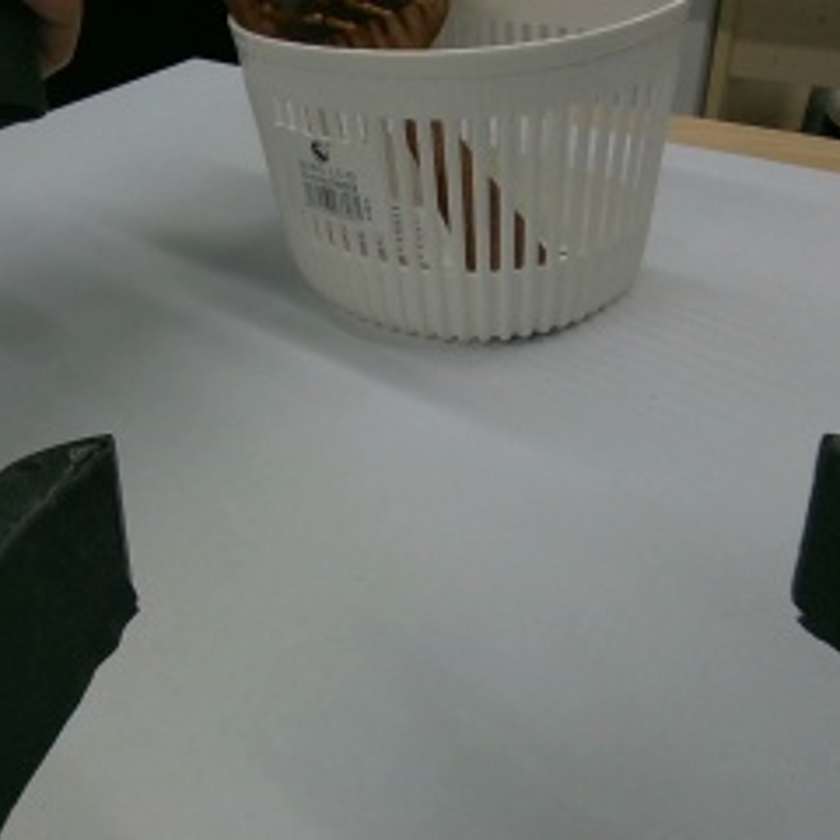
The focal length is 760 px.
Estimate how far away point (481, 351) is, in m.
0.27
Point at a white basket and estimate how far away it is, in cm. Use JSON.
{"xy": [523, 110], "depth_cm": 21.7}
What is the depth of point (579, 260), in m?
0.26
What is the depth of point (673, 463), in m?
0.22
